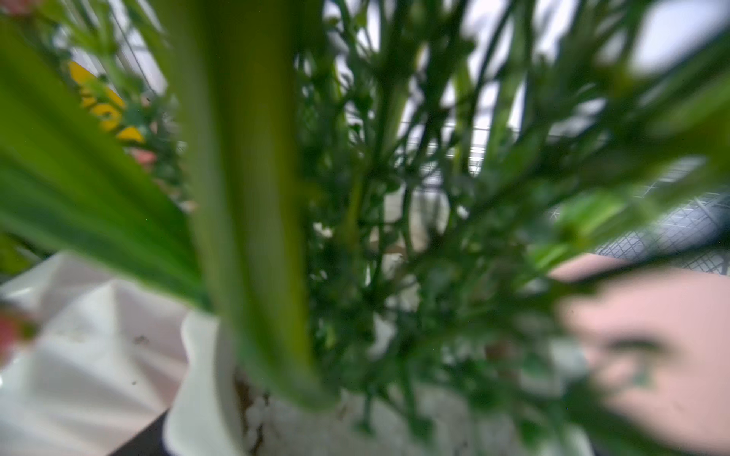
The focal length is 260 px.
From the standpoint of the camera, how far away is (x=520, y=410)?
83mm

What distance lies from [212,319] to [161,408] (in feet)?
0.533

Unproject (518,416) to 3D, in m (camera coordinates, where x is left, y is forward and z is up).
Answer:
(-0.049, 0.083, -0.058)

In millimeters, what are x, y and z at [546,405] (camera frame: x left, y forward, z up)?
(-48, 69, -46)

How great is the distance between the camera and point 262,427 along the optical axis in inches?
3.41

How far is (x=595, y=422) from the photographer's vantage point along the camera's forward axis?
0.223 feet

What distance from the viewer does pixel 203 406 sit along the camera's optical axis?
7.2 cm

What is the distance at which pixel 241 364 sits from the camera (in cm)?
9.1

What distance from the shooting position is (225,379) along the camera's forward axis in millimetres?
83

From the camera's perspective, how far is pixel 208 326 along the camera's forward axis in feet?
0.291

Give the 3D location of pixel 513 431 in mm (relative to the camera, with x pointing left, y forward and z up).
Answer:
(-49, 86, -65)

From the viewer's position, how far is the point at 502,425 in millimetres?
88

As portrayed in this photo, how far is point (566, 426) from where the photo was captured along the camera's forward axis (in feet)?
0.204
